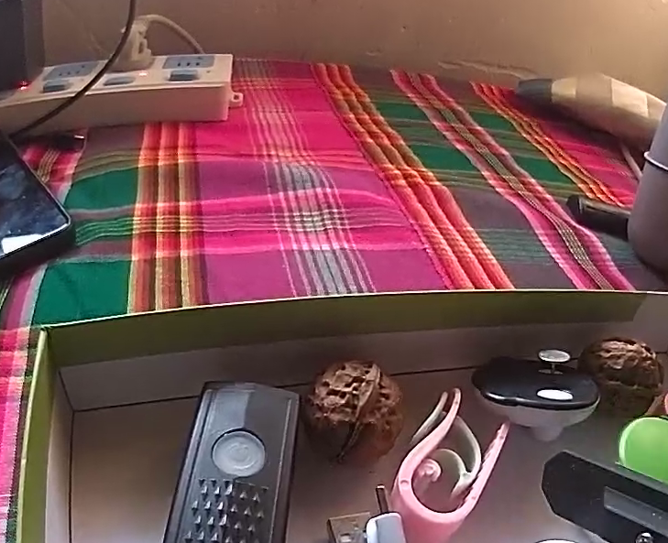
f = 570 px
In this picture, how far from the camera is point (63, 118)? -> Its depth is about 32.0 cm.
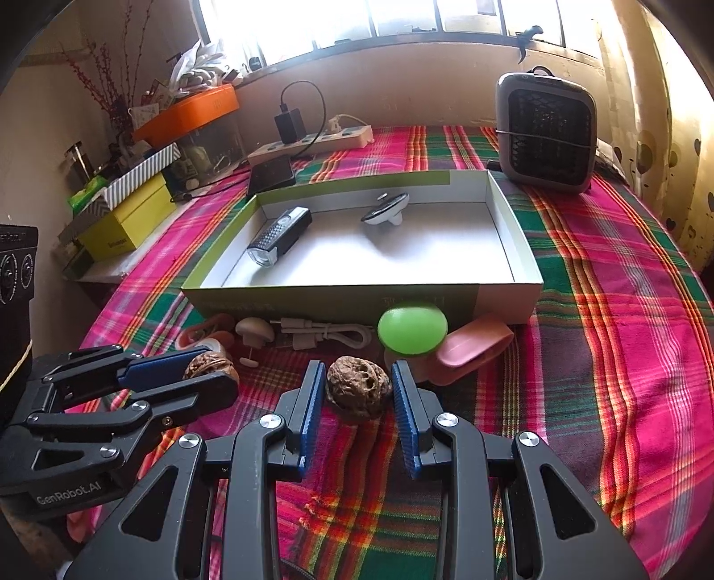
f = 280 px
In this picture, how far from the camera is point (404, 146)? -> Its depth is about 40.1 cm.
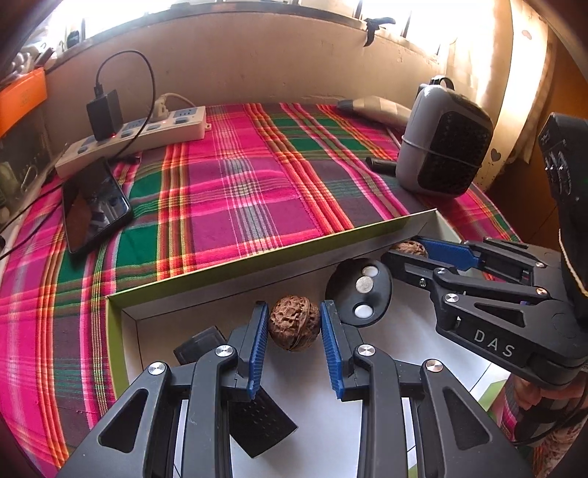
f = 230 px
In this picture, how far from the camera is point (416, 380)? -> Its depth is about 6.2 cm.
